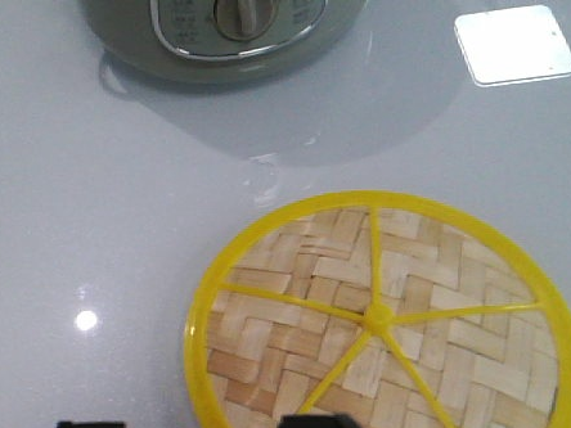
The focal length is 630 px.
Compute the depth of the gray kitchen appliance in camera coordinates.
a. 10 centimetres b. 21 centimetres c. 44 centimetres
c
